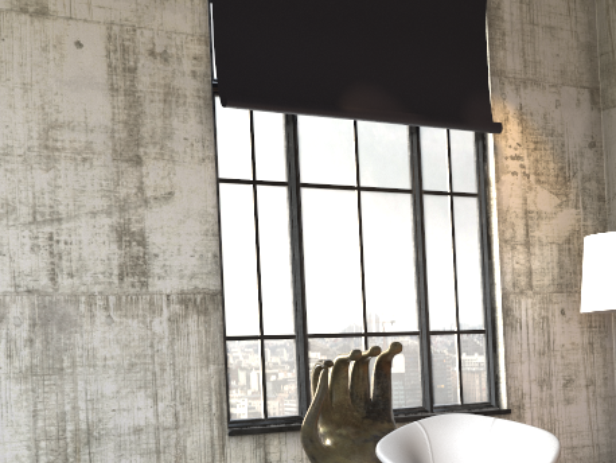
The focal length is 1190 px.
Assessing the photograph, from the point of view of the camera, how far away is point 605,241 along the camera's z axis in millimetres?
8927

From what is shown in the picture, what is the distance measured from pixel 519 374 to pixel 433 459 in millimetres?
2331

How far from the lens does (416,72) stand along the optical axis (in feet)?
29.1

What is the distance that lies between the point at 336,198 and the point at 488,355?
1794 millimetres

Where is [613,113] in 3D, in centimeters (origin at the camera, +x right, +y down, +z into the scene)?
(246, -93, 996)

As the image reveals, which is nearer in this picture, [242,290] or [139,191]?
[139,191]

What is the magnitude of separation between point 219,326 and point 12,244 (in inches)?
58.3

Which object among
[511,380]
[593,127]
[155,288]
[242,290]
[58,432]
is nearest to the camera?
[58,432]

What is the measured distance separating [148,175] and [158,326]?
36.9 inches

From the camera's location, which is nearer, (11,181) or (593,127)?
(11,181)

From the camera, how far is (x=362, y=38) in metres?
8.59

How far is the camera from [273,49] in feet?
26.7

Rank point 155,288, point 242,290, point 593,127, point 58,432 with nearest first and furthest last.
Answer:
point 58,432, point 155,288, point 242,290, point 593,127

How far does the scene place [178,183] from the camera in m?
7.56

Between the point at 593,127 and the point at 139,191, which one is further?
the point at 593,127

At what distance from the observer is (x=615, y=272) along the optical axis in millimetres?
8844

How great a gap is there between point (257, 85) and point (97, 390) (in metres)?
2.33

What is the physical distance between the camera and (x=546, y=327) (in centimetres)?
940

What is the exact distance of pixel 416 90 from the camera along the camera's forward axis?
29.0ft

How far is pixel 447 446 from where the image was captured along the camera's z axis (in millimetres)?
7072

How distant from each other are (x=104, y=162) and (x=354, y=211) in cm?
203

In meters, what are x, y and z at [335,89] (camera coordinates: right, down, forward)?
(0.18, -0.97, 8.38)

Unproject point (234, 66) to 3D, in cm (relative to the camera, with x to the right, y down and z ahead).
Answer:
(-48, -107, 792)
